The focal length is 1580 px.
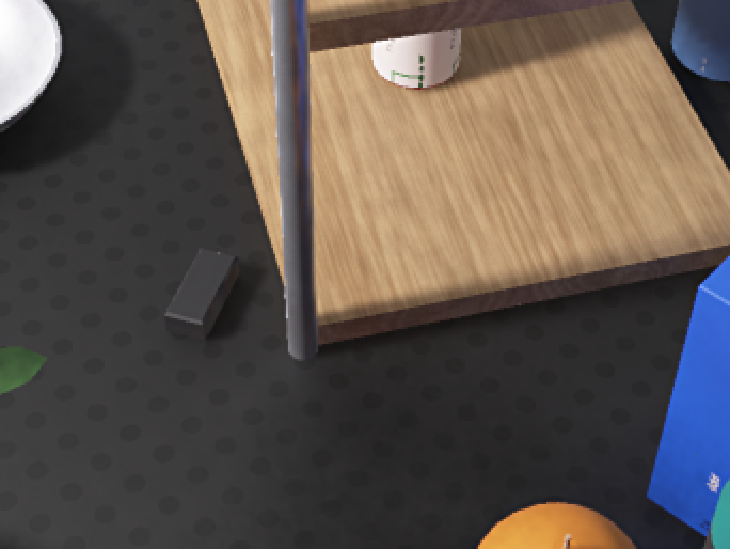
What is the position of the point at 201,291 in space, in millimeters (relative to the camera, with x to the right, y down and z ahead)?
(-88, 9, 856)

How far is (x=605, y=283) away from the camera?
877 mm

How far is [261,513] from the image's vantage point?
0.780 m

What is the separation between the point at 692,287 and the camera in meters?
0.880

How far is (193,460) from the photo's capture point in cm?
80.2

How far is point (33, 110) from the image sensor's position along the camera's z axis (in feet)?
3.195

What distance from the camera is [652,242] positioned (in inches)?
34.69

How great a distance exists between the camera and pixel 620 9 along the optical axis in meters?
1.016

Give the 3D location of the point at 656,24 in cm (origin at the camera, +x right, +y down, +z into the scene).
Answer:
(19.0, -16.3, 103.2)

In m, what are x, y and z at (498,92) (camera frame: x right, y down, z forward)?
(0.081, -0.110, 0.963)

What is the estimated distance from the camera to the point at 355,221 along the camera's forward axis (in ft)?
2.923

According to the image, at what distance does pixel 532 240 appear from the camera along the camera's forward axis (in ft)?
2.893
